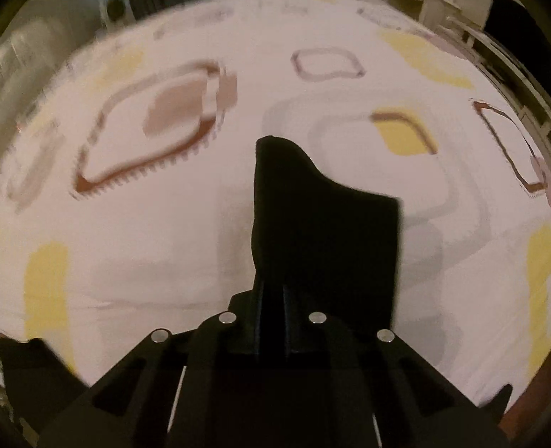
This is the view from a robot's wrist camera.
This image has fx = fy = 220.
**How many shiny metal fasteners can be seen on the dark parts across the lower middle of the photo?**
Four fasteners

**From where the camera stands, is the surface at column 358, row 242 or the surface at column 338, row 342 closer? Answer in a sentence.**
In the comparison between the surface at column 358, row 242 and the surface at column 338, row 342, the closer to the camera is the surface at column 338, row 342.

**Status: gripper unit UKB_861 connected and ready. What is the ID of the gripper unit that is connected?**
The connected gripper unit is UKB_861.

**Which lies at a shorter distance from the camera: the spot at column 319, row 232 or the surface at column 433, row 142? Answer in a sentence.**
Of the spot at column 319, row 232 and the surface at column 433, row 142, the one in front from the camera's view is the spot at column 319, row 232.

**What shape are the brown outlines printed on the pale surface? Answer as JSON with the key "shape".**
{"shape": "rounded rectangle"}

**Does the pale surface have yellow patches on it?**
Yes, it does

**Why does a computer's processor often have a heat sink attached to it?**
A heat sink draws heat away from the processor so that it doesn't overheat.

